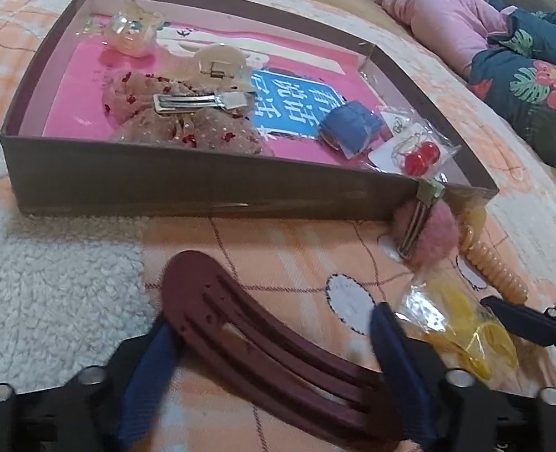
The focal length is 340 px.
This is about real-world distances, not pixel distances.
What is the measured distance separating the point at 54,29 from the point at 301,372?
0.659ft

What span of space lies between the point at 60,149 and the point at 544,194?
568 millimetres

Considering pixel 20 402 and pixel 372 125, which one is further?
pixel 372 125

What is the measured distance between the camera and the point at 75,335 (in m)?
0.089

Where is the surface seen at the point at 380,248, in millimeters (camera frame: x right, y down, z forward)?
(55, 12, 177)

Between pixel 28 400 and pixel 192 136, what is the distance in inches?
4.71

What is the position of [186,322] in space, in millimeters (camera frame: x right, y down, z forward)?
(-28, 29, 99)

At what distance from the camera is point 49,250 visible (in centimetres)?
10.2

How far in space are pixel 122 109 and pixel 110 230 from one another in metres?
0.067

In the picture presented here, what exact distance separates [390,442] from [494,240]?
0.675 ft

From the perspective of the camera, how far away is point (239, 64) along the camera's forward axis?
0.185m

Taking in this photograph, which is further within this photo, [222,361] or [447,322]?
[447,322]

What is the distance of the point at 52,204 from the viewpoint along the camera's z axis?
11.1 centimetres

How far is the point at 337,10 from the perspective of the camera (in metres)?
0.575

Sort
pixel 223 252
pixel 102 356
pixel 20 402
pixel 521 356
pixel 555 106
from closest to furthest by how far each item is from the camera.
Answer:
pixel 20 402, pixel 102 356, pixel 223 252, pixel 521 356, pixel 555 106

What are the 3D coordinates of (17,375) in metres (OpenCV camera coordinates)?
(-0.077, 0.044, 0.072)

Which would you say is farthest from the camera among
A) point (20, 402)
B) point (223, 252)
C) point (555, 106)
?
point (555, 106)

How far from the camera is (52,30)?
0.424 ft

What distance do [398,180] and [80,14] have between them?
0.786 ft

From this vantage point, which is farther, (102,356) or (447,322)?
(447,322)

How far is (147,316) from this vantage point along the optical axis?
0.343ft

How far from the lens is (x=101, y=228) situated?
0.387 ft

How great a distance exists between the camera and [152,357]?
84 millimetres
